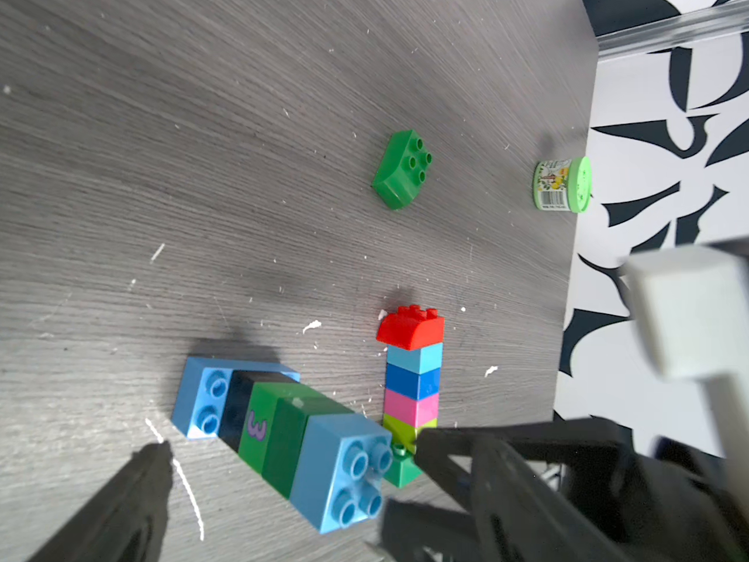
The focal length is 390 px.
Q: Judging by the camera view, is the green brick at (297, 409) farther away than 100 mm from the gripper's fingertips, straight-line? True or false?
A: False
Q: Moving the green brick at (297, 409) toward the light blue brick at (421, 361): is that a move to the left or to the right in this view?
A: Right
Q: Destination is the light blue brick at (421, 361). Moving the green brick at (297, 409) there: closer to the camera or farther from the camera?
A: Farther
